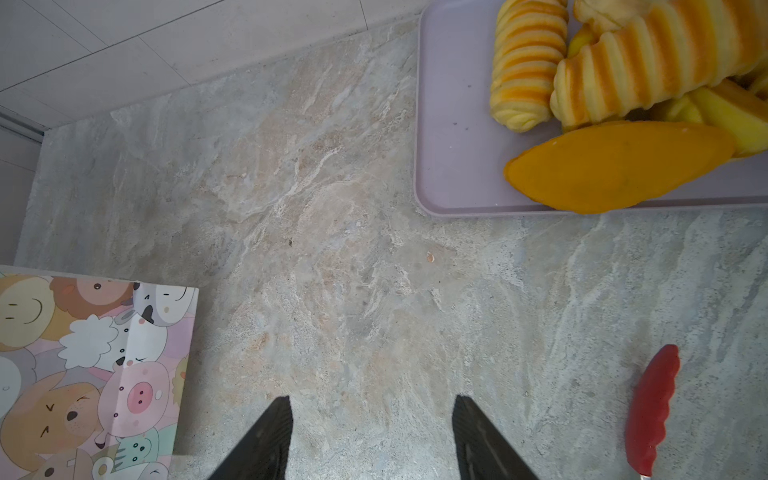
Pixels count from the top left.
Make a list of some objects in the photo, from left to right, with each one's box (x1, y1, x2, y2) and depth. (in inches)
light purple tray: [414, 0, 768, 217], 11.9 in
striped bread roll: [490, 0, 568, 132], 10.3 in
yellow bread: [504, 121, 734, 214], 8.3 in
red tongs: [625, 344, 680, 479], 7.9 in

